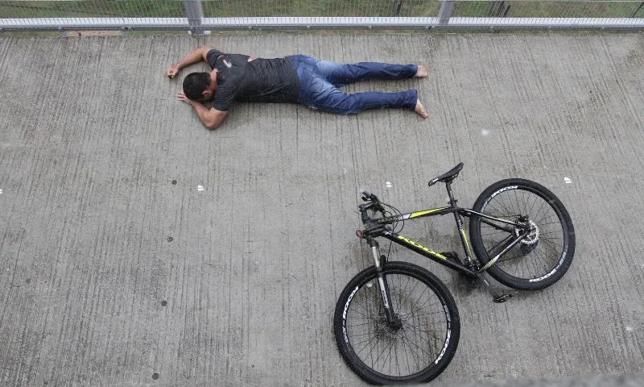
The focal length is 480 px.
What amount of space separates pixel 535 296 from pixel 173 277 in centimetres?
304

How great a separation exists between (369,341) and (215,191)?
6.16ft

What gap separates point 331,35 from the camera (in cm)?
530

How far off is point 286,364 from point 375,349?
708mm

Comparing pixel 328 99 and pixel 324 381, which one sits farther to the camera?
pixel 328 99

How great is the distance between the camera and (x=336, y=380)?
12.2 feet

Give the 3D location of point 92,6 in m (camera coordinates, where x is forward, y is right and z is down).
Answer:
(4.93, -2.34, -1.90)

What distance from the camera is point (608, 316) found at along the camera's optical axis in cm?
400

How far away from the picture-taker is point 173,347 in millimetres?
3789

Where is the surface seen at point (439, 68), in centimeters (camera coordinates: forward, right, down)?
(512, 124, -132)

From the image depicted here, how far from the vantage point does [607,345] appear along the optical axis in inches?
153

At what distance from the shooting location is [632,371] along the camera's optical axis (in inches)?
149

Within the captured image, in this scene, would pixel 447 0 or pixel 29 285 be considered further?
pixel 447 0

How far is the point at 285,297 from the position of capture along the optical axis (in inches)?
157

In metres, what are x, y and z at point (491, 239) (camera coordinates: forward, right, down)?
(4.28, 1.50, 0.41)

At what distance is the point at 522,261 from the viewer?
13.8ft

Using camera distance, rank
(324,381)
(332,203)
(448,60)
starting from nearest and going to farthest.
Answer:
(324,381) → (332,203) → (448,60)

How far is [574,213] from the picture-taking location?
442 cm

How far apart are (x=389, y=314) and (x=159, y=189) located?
2.31m

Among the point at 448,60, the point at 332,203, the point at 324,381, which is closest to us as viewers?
the point at 324,381

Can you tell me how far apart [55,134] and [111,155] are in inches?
23.9

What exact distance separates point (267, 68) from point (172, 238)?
5.97ft
